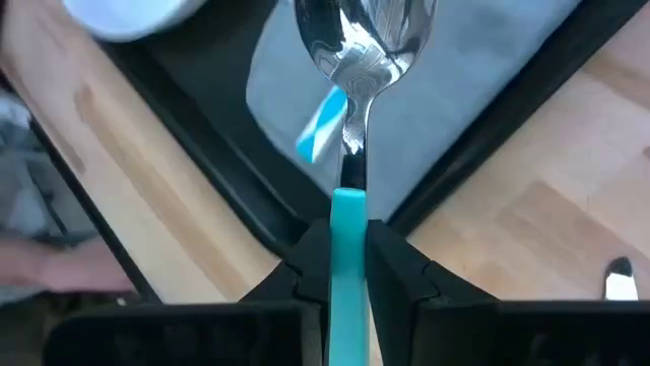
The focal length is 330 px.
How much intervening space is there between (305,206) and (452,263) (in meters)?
0.093

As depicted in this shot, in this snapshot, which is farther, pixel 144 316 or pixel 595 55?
pixel 595 55

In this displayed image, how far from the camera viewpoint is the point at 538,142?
150mm

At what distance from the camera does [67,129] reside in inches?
14.20

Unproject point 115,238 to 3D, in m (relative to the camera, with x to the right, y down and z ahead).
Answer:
(-0.212, 0.056, 0.334)

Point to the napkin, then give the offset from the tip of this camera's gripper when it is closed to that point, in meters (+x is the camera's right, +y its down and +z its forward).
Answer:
(447, 112), offset (0.047, -0.051, 0.044)

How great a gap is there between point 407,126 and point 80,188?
366 millimetres

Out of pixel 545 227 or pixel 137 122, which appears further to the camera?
pixel 137 122

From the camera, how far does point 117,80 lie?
0.306m

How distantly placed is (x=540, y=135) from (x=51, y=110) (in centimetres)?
47.3

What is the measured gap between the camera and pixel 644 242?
0.134 meters

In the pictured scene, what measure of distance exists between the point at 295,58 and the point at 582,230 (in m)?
0.164

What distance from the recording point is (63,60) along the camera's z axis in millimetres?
352

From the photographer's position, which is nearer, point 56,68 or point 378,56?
point 378,56

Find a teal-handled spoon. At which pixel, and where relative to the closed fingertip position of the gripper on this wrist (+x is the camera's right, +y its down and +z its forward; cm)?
[361, 36], offset (0.1, -6.4, -0.7)

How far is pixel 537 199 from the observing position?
152 millimetres

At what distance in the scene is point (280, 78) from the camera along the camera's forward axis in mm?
192

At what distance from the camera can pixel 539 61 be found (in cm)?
13.5

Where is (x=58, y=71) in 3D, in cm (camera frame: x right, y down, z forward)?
(-29.1, -12.2, 36.0)
